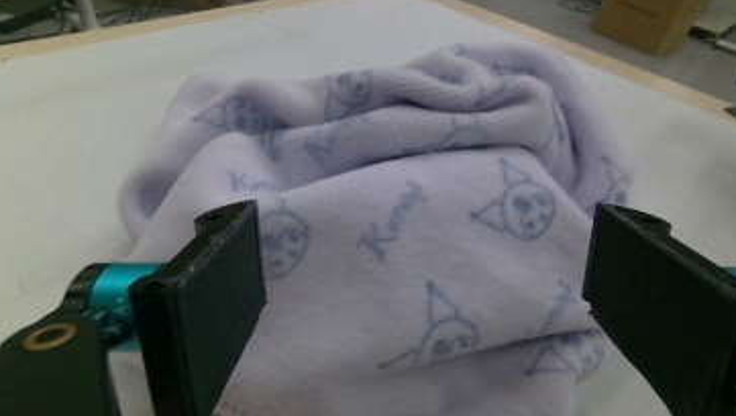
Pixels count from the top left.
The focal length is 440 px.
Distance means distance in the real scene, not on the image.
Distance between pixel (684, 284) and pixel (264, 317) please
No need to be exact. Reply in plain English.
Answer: The distance is about 4 in.
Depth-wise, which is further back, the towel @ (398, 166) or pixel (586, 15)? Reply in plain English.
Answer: Pixel (586, 15).
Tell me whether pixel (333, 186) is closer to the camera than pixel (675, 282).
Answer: no
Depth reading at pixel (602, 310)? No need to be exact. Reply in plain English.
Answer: 4 in or so.
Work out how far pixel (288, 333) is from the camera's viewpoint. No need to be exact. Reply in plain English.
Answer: It's 5 in away.
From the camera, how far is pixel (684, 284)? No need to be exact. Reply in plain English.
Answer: Approximately 3 in.
